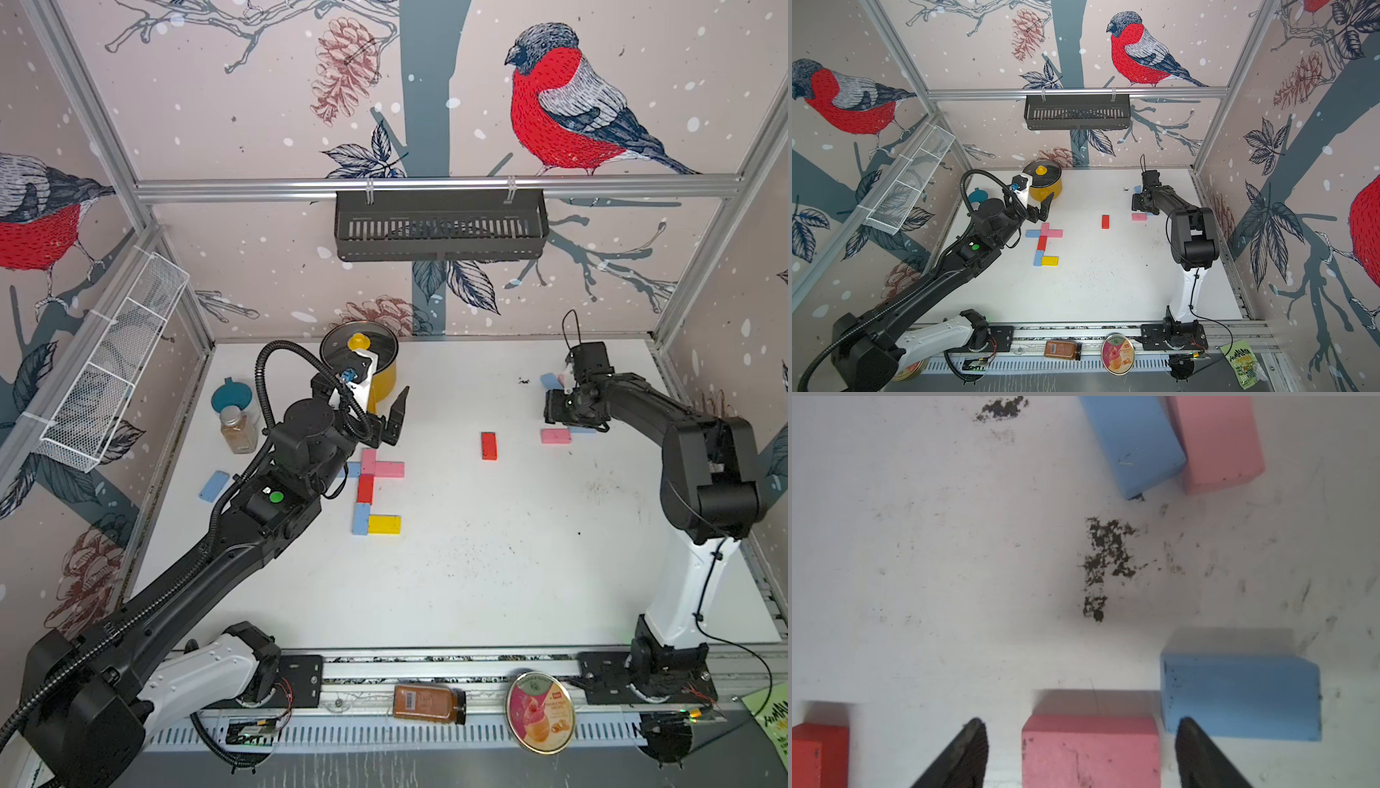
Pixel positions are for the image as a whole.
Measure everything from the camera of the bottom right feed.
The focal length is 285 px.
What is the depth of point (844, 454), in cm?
15.9
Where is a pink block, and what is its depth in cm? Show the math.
Position in the image: (1091, 758)
Edge pixels: (1022, 757), (1160, 761)
Apparent span = √((1160 − 1022)² + (761 − 757)²) = 138 px
Physical span ≈ 6.0 cm
Distance from the camera = focal length × physical span / apparent span = 285 × 6.0 / 138 = 12.4 cm
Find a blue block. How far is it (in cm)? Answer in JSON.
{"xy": [1241, 697], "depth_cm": 11.7}
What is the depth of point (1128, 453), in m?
0.13
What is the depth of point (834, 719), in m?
0.15
